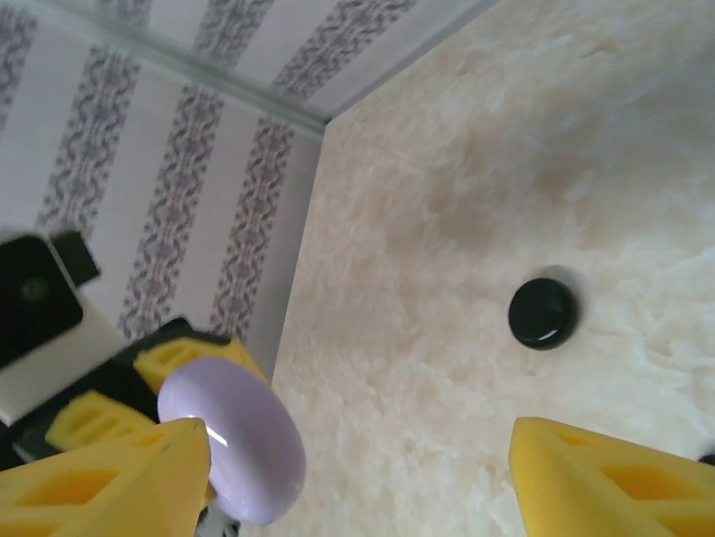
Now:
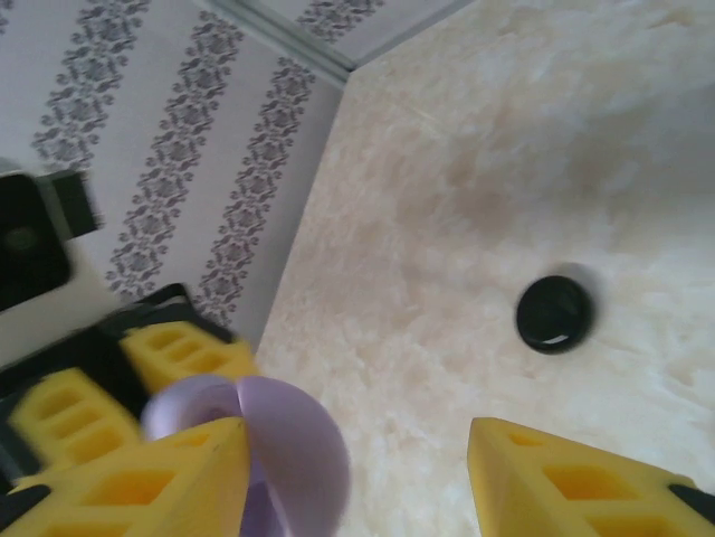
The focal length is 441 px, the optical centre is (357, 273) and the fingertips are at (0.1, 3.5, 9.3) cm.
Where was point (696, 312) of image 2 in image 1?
[665, 291]
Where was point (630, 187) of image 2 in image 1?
[591, 192]
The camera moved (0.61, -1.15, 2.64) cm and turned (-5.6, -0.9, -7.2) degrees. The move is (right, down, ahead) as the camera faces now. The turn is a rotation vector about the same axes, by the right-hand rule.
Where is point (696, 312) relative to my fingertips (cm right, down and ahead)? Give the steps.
In image 1: (665, 291)
Lens distortion: small
Without the rotation = (665, 291) rotated by (5.6, 0.9, 7.2) degrees = (672, 287)
Parallax in y = 287 - 312 = -25 px
Pixels from centre = 287 - 273 = 14 px
Depth = (focal length * move down - pixels from centre * move ahead) / parallax = (441 * (-1.15) - 14 * 2.64) / (-25) = (-507.15 - 36.96) / (-25) = -544.11 / (-25) = 21.8 cm
Right of the camera: about 17.0 cm
Down from the camera: about 2.0 cm
Offset = (right, down, depth) - fingertips = (17.0, 2.0, 21.8) - (0.1, 3.5, 9.3) = (16.9, -1.5, 12.5) cm
Is that point where the fingertips would close? no
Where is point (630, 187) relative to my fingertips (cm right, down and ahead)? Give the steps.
In image 1: (591, 192)
Lens distortion: small, but there's too little parallax to triangulate reliably
Depth by eye: about 26.4 cm
Right of the camera: about 16.5 cm
Down from the camera: about -5.2 cm
Offset = (right, down, depth) - fingertips = (16.5, -5.2, 26.4) - (0.1, 3.5, 9.3) = (16.4, -8.7, 17.1) cm
Is that point where the fingertips would close? no
